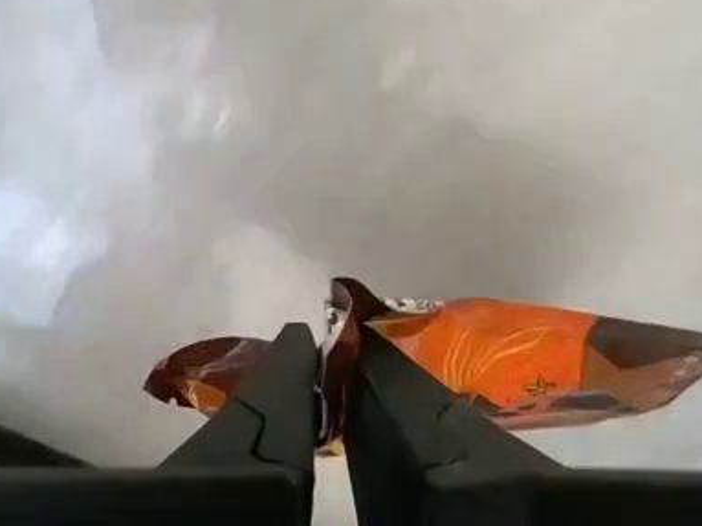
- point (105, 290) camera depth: 169 millimeters
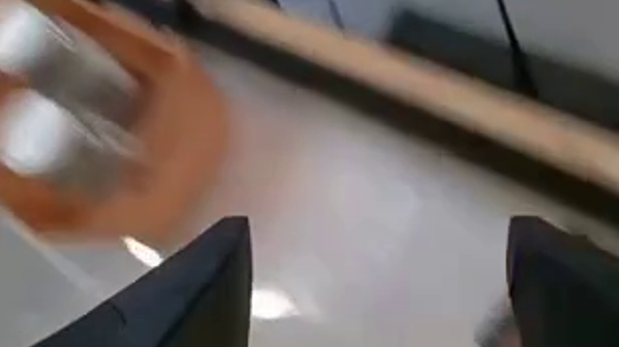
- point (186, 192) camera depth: 441 millimeters
